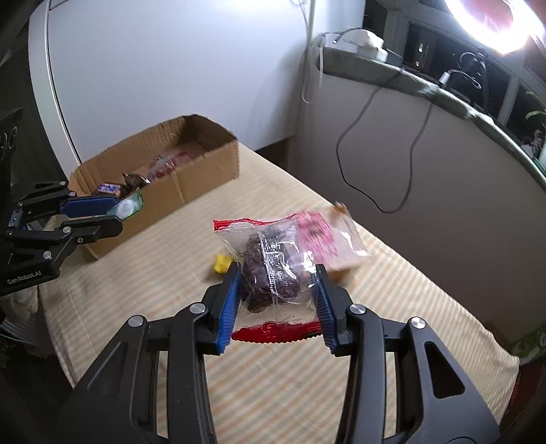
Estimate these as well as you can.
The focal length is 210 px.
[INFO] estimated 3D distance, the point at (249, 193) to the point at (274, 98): 15 inches
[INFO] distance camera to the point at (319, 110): 21 inches
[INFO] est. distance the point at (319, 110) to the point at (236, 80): 10 inches
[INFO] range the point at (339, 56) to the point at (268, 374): 25 inches
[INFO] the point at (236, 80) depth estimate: 16 inches
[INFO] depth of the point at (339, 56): 16 inches
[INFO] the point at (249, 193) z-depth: 11 inches
